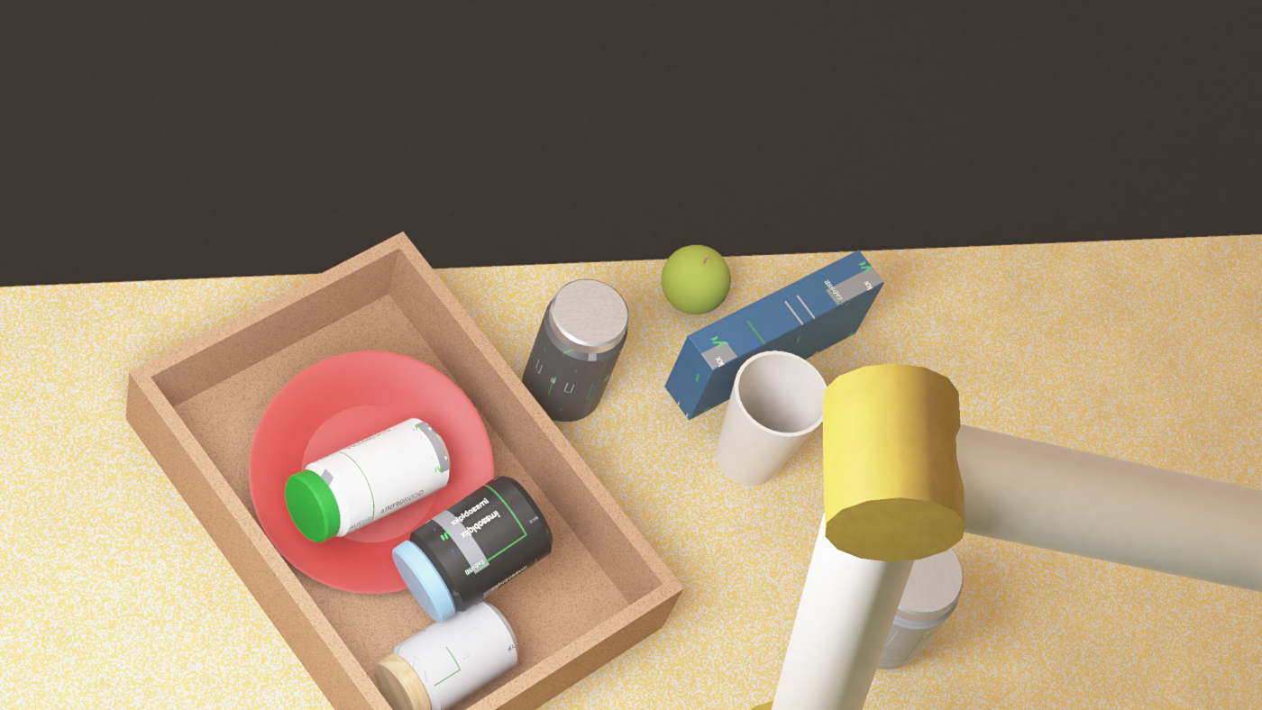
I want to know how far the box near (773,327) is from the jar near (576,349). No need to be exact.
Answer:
0.2 m
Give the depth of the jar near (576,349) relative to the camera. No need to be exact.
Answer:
1.9 m
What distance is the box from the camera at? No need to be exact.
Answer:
2.0 m
